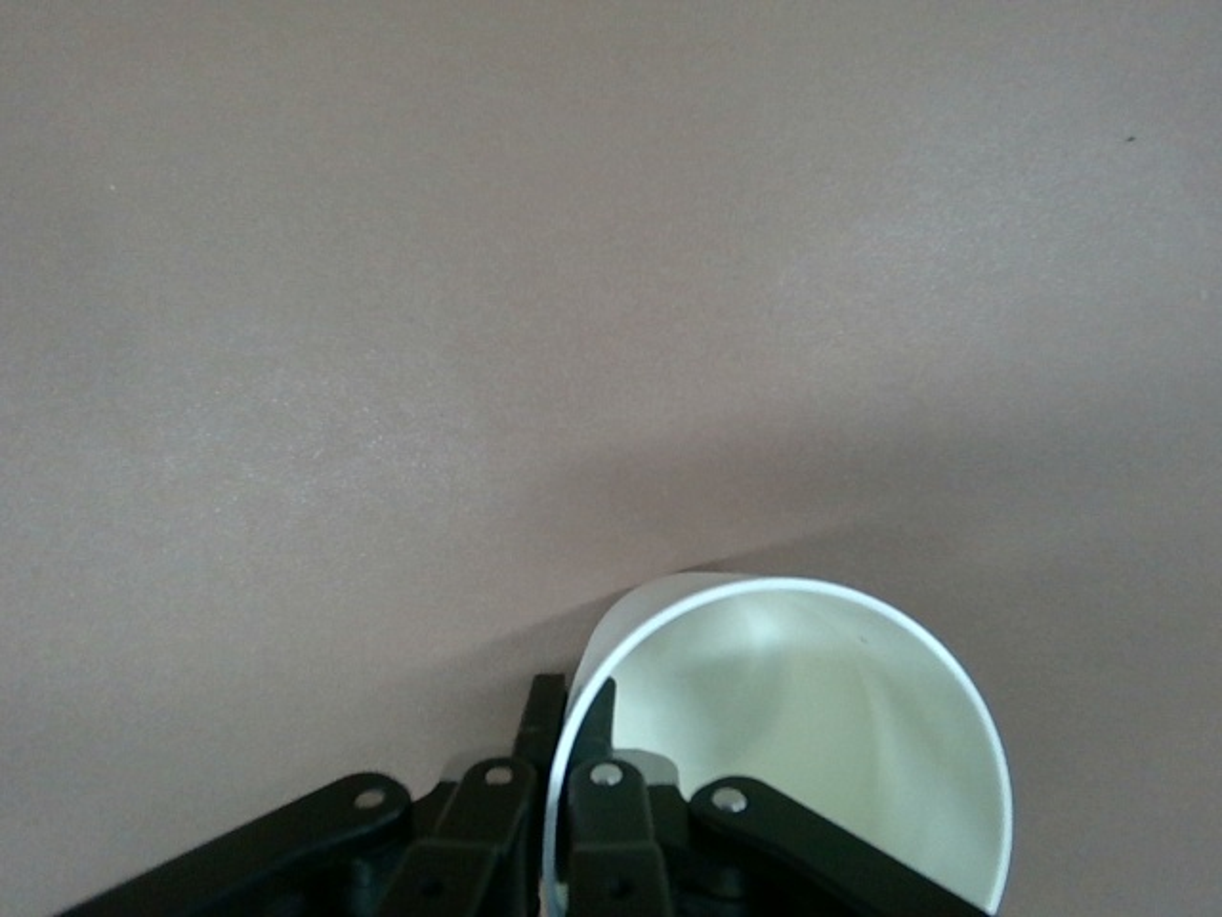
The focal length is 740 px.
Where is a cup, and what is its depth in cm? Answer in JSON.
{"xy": [799, 686], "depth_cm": 19.0}
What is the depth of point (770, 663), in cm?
19.5
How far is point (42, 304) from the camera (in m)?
0.20
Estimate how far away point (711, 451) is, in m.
0.20
